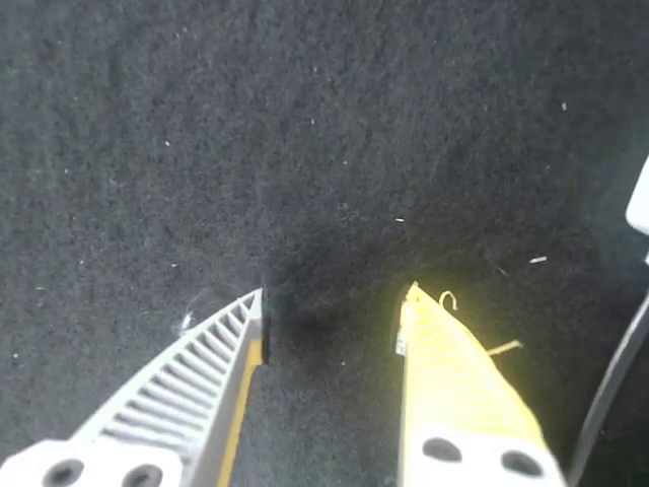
what depth is point (x=351, y=461) at
(a) 52.5 cm
(b) 26.3 cm
(c) 13.2 cm
(d) 104.7 cm
c
depth from camera for point (x=409, y=55)
(a) 5.4 cm
(b) 8.3 cm
(c) 12.6 cm
c
How far does point (x=213, y=394) lie from the point of view of this shot?
(a) 5.8 cm
(b) 13.7 cm
(c) 8.9 cm
(d) 3.8 cm
c
From the camera, how far is point (x=630, y=247)?
(a) 5.5 cm
(b) 12.1 cm
(c) 2.5 cm
(d) 1.2 cm
b
i need the depth for point (x=409, y=119)
(a) 12.7 cm
(b) 18.8 cm
a
depth of point (x=43, y=249)
(a) 24.9 cm
(b) 14.2 cm
b
Let me know the depth of point (x=66, y=175).
(a) 59.5 cm
(b) 14.0 cm
(c) 28.9 cm
b
